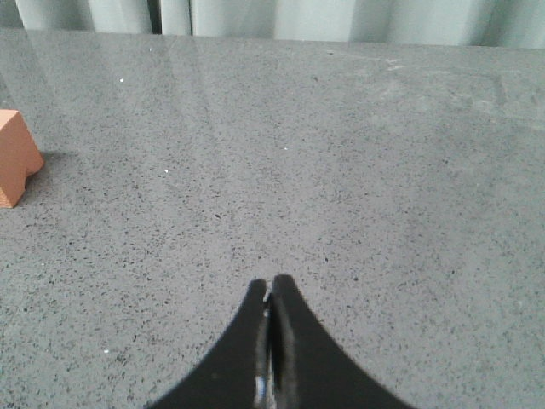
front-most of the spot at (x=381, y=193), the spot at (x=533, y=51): spot at (x=381, y=193)
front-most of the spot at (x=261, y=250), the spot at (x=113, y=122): spot at (x=261, y=250)
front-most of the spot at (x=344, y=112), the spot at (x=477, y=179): spot at (x=477, y=179)
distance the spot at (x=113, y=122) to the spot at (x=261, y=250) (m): 0.24
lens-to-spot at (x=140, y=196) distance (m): 0.37
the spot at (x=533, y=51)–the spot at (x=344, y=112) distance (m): 0.32
